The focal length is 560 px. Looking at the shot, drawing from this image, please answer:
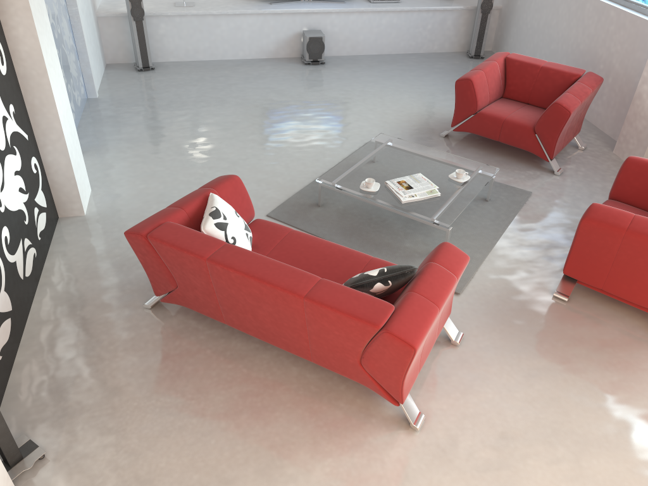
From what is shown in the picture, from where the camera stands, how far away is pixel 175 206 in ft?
11.2

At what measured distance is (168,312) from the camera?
367 cm

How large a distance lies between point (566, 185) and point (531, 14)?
328cm

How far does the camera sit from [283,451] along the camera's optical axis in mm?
2879

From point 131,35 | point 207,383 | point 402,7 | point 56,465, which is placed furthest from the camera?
point 402,7

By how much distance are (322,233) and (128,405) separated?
1973 millimetres

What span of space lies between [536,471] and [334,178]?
261 cm

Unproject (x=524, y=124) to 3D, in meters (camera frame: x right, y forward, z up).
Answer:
(1.91, 5.33, 1.13)

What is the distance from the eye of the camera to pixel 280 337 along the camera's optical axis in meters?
3.13

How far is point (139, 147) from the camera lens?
18.2ft

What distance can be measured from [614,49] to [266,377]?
5141 mm

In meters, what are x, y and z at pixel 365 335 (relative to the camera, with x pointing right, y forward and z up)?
(0.20, 2.68, -0.44)

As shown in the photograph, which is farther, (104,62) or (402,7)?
(402,7)

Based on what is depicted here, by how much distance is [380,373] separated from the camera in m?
2.85

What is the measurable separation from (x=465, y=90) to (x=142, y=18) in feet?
13.3

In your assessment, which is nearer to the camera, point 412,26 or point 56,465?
point 56,465

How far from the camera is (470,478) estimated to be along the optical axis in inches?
110

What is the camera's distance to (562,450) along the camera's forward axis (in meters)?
2.94

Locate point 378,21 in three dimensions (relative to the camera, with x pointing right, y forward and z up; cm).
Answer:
(75, 782, 309)

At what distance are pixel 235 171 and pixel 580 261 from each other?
3030 mm

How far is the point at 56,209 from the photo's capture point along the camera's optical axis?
175 inches

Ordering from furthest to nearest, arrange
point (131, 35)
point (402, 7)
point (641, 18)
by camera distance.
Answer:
point (402, 7) → point (131, 35) → point (641, 18)
